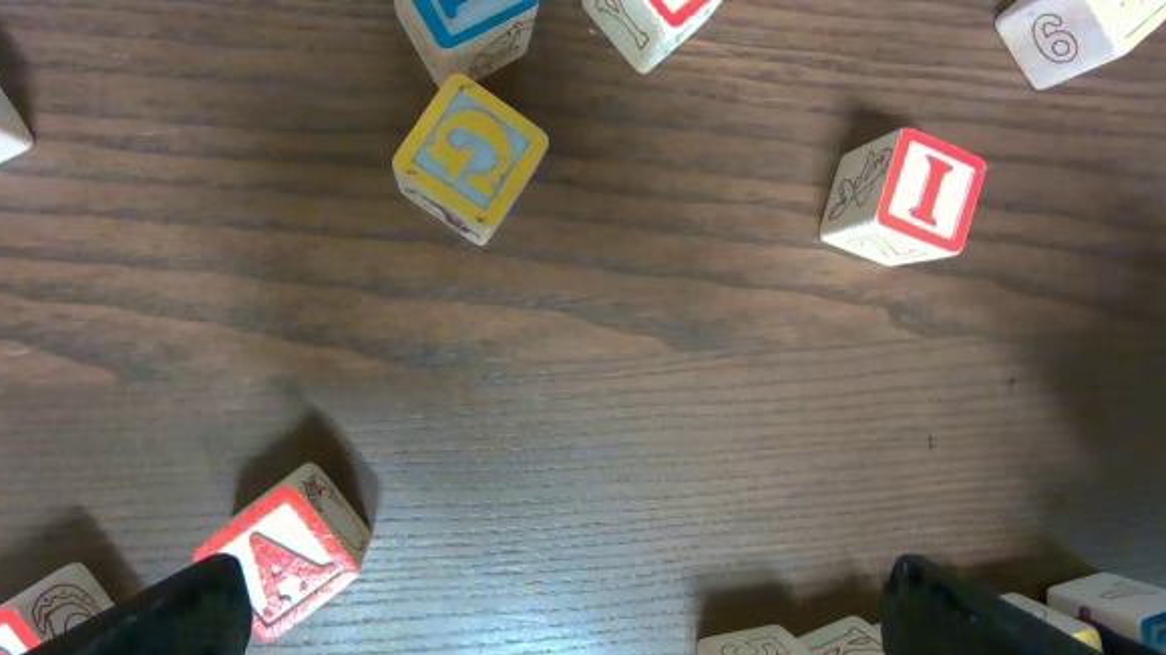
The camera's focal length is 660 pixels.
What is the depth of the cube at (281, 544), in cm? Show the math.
Physical size: about 3.1 cm
Endpoints: (251, 505), (326, 602)
Size in pixels = sqrt((326 - 251)^2 + (602 - 505)^2) = 123 px
Distance = focal length * physical size / size in pixels = 660 * 3.1 / 123 = 16.6 cm
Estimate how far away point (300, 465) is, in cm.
19.1
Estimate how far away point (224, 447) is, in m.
0.187
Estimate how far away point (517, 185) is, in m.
0.170
